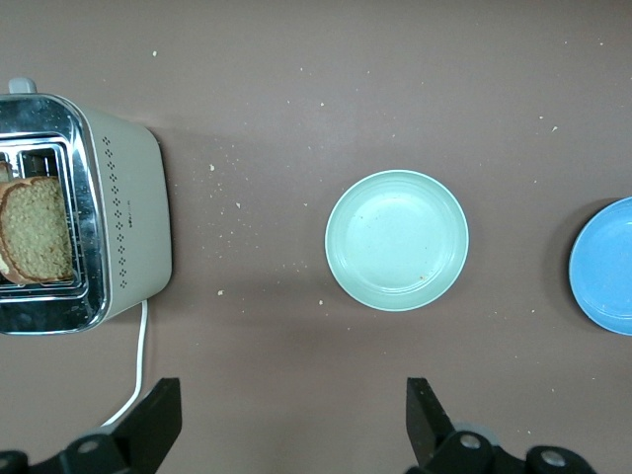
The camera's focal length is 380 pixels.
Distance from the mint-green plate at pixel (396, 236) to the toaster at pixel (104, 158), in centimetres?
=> 37.6
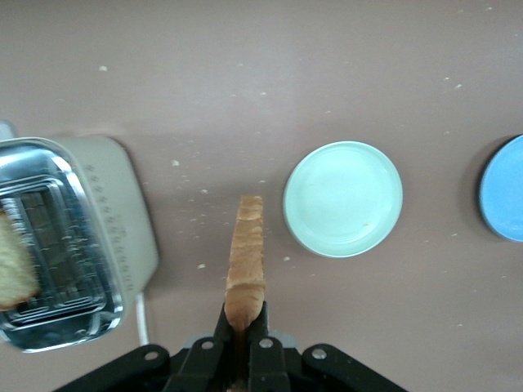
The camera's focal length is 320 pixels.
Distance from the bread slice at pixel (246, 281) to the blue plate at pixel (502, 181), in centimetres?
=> 59.7
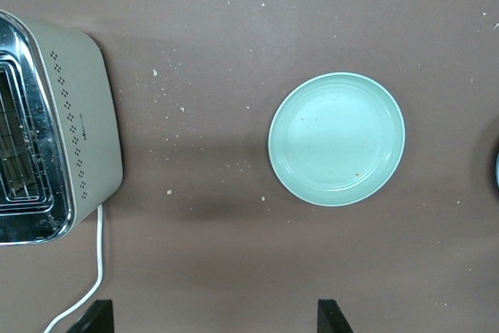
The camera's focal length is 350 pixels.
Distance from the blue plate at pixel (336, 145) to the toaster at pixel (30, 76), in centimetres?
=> 40.0
